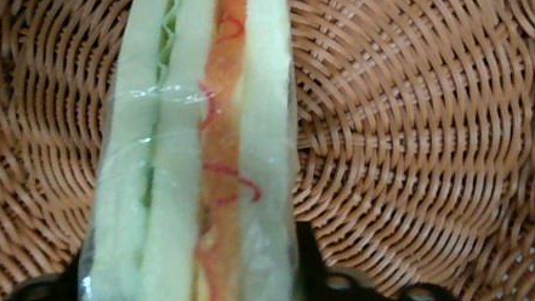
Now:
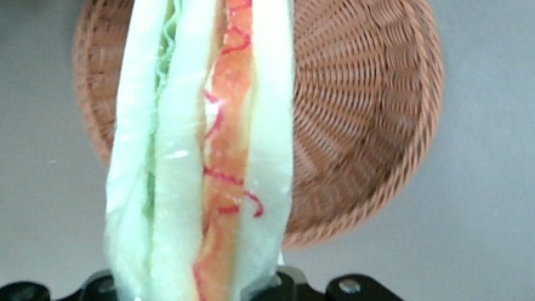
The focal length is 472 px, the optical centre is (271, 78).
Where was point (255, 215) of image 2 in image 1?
moved
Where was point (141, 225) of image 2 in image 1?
moved
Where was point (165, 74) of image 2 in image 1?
moved
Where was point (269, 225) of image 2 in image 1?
moved
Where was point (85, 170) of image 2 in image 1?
out of view
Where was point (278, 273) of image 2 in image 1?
on the gripper
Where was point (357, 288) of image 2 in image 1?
on the gripper
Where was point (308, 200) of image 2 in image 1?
out of view
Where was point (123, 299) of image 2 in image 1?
on the gripper
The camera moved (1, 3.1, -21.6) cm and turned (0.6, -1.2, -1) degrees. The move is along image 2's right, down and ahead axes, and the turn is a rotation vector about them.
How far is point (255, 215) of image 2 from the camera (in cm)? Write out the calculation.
In image 1: it moved, so can't triangulate
Depth ≈ 10.3 cm
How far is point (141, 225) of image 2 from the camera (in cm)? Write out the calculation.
In image 1: it moved, so can't triangulate
Depth ≈ 10.2 cm
